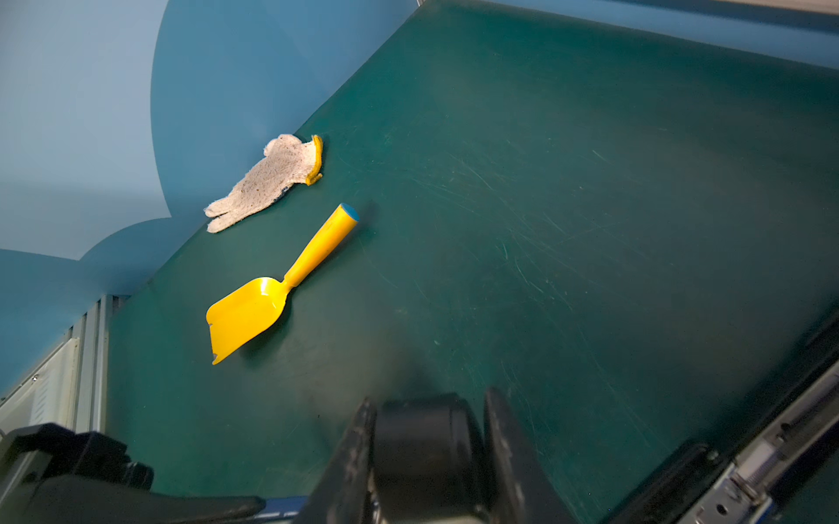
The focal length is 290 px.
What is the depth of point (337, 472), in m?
0.067
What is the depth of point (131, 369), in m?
0.380
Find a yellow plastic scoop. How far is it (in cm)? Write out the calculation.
Position in the image: (249, 310)
Opposite edges: (211, 339), (354, 226)
Size in pixels = sqrt((354 - 211)^2 + (339 - 226)^2) = 182 px
True size: about 19.2 cm
Distance = focal length * true size / size in pixels = 290 * 19.2 / 182 = 30.6 cm
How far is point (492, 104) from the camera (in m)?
0.332
